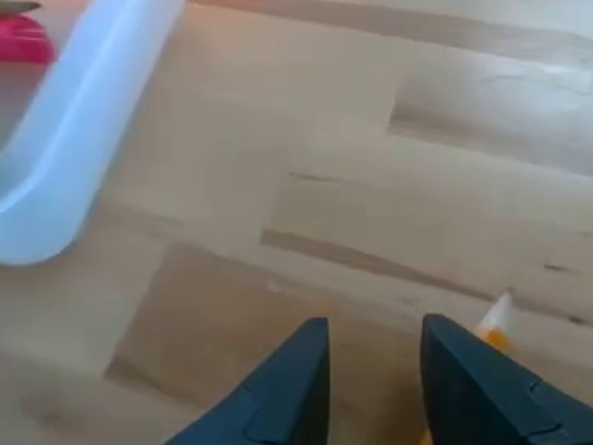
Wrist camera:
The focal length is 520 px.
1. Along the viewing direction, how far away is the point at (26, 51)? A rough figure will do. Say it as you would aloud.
Seven inches.
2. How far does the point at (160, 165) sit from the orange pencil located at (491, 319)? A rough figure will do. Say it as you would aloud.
Four inches.
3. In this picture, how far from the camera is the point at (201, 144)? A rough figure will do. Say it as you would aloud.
Six inches.
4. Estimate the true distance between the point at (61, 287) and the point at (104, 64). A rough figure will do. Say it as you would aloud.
Two inches.
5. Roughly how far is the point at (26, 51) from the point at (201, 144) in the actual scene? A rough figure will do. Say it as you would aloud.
Three inches.
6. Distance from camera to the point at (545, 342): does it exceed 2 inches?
Yes.
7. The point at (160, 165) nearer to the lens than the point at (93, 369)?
No.
